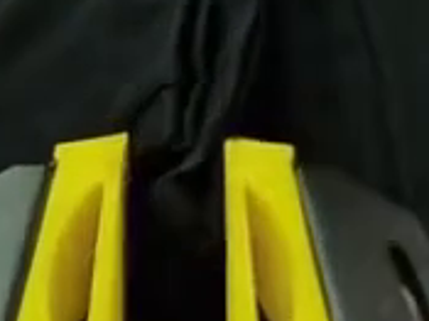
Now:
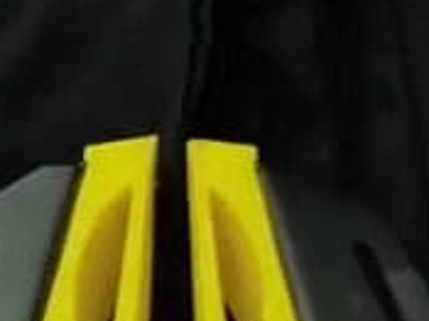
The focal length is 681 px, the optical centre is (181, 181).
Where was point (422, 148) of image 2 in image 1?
[379, 79]
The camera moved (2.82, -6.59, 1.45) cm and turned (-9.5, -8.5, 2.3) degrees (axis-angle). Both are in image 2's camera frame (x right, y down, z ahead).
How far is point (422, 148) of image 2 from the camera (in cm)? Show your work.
Match in image 1: (379, 79)
Lens distortion: too large to triangulate
Depth by eye ≈ 19.5 cm
